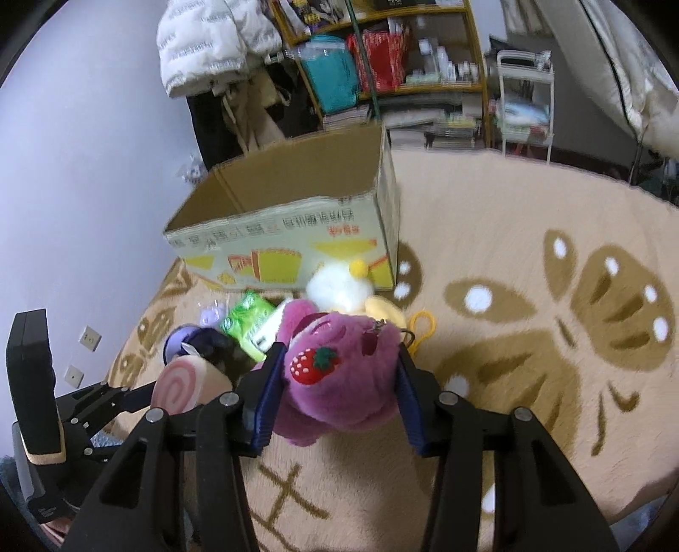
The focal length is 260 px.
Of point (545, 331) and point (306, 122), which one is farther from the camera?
point (306, 122)

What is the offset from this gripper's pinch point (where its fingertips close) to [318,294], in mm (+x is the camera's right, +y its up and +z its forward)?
(-19, 25, 96)

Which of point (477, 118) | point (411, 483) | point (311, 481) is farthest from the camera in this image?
point (477, 118)

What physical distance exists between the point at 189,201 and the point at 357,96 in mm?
867

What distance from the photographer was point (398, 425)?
0.584ft

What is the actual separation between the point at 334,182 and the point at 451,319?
21.9 cm

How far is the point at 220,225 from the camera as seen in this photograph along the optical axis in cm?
20.9

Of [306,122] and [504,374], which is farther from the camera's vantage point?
[306,122]

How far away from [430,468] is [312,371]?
0.476 feet

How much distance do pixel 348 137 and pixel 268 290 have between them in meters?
0.198

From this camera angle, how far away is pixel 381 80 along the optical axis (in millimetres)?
749

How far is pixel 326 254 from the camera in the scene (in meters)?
0.224

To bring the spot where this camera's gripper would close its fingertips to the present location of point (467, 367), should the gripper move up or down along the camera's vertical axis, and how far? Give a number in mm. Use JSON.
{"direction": "down", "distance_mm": 33}

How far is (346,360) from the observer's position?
9.5 centimetres

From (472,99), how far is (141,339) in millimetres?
1238

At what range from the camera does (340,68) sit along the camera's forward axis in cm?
72.0

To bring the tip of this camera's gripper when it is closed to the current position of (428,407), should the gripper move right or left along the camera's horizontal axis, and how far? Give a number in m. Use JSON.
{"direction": "right", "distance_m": 0.027}

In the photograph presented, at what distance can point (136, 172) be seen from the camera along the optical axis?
0.813 m

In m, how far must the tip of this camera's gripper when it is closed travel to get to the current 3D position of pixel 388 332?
0.032

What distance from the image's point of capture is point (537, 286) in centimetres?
20.1

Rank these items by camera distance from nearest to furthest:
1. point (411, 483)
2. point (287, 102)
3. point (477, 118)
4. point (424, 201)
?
point (411, 483), point (424, 201), point (477, 118), point (287, 102)

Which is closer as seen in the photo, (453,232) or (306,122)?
(453,232)

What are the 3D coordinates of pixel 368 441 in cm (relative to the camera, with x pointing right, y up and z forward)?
(2.4, -12.4, 17.7)

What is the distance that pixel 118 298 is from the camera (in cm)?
85.4

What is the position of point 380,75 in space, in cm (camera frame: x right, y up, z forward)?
(15.3, 75.7, 73.3)

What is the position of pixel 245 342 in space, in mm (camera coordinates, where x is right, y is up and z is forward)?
(-88, -57, 233)

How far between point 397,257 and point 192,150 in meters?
1.227
